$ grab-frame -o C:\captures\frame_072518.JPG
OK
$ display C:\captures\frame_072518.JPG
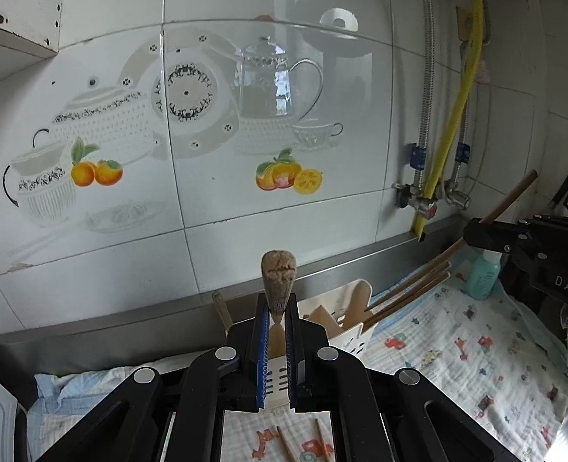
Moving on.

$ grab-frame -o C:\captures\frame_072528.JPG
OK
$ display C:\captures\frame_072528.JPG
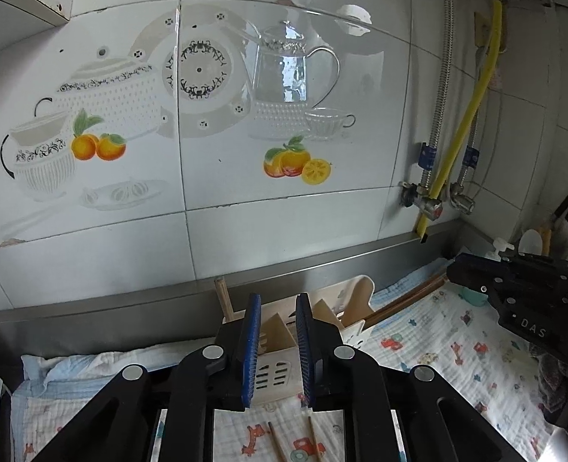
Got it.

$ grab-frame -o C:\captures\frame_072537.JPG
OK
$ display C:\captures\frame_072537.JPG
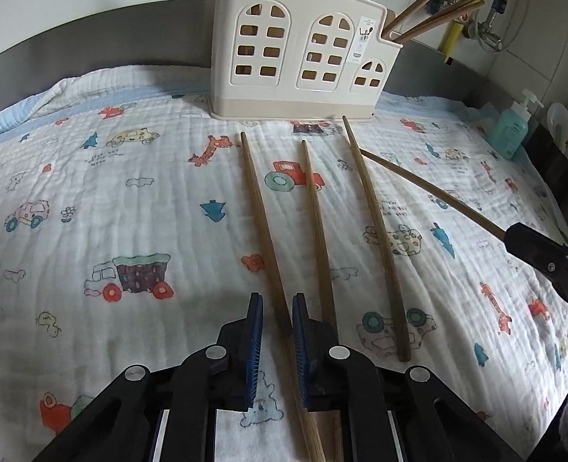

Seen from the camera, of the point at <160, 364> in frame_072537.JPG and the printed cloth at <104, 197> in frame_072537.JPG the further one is the printed cloth at <104, 197> in frame_072537.JPG.
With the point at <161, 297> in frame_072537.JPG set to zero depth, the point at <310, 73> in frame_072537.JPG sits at 9.2 cm.
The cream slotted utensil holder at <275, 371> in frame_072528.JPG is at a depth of 26.3 cm.
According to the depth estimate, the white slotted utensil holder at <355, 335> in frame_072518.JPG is 29.5 cm from the camera.
